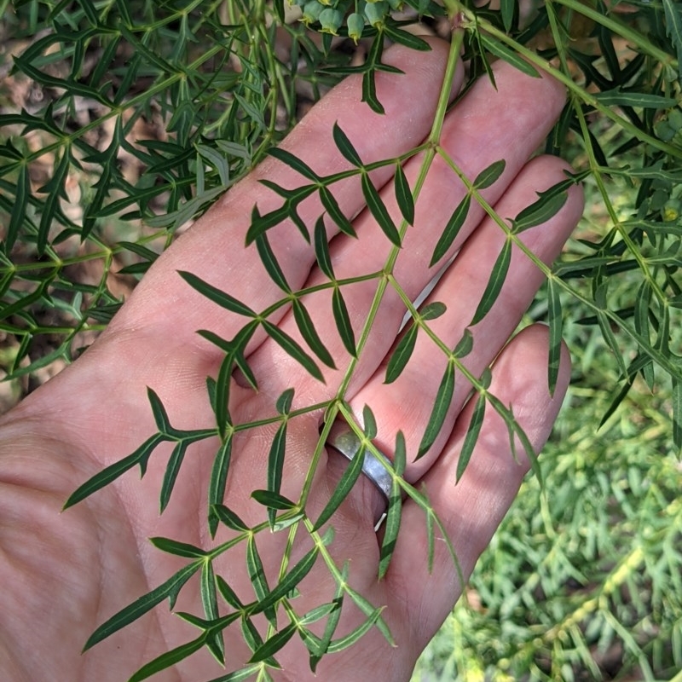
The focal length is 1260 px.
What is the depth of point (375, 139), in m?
0.264
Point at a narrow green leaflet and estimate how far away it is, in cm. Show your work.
Pixel: (144, 603)
Edge pixels: (83, 647), (203, 563)
Span in the image = √((203 − 83)² + (647 − 563)²) = 146 px
Physical span ≈ 2.5 cm
Depth = focal length × physical span / span in the image = 1260 × 2.5 / 146 = 21.6 cm
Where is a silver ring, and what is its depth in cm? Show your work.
Pixel: (372, 459)
Edge pixels: (332, 424), (392, 487)
Span in the image = √((392 − 332)² + (487 − 424)²) = 87 px
Physical span ≈ 1.9 cm
Depth = focal length × physical span / span in the image = 1260 × 1.9 / 87 = 27.5 cm
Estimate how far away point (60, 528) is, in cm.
24.1
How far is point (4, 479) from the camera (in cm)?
24.4
